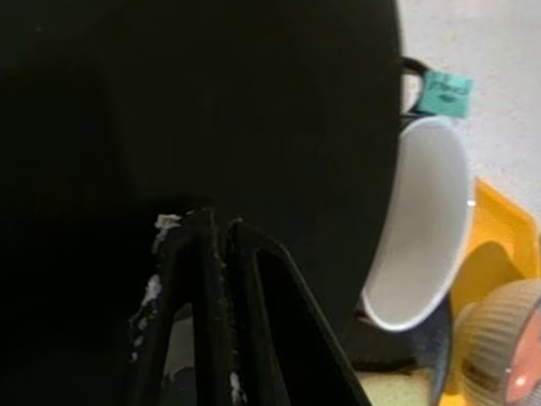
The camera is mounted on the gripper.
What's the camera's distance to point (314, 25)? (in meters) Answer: 0.152
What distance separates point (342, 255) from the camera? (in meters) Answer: 0.169
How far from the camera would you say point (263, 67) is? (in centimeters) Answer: 14.4
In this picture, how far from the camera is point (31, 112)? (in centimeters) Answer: 11.1
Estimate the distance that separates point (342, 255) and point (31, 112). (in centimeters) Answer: 7.9
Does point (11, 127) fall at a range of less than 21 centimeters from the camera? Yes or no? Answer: Yes.
